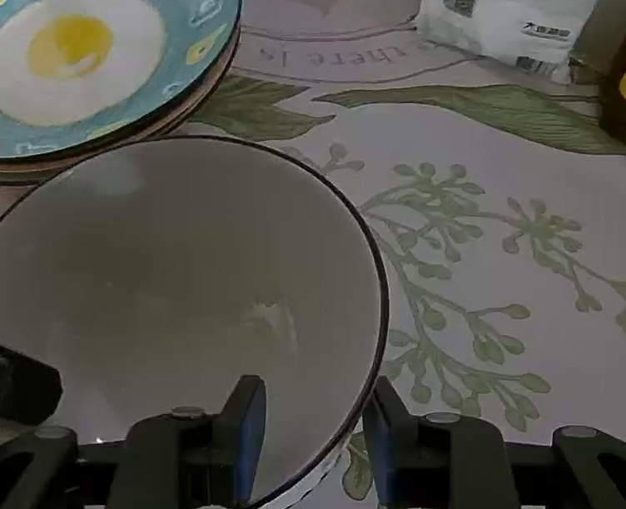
**Question:** What's the distance to the point at (434, 283) from the camera position (inches)? Round it. Digits only.
**Answer:** 11

**Question:** I'd like to know the distance between the point at (235, 100) and the point at (409, 64). I need it in inches. Round it. Digits only.
**Answer:** 4

**Question:** For this image, determine the depth of the point at (551, 456). I need it in inches. Round it. Digits only.
**Answer:** 3

**Question:** Tell me if the point at (369, 157) is beyond 20 in from the camera. Write 1 for yes and 0 for no.
**Answer:** 0

**Question:** Tell me the distance from the viewpoint to the point at (409, 64). I need it in inches. Round it. Digits only.
**Answer:** 13

**Question:** How much more depth does the point at (235, 100) have than the point at (487, 396) (inches)? Round it. Digits only.
**Answer:** 3

**Question:** please estimate depth for the point at (466, 182)
I need it in inches. Round it. Digits only.
**Answer:** 12

**Question:** How far do you reckon the point at (466, 182) is from the point at (369, 157) (inches)? Round it. Digits only.
**Answer:** 2

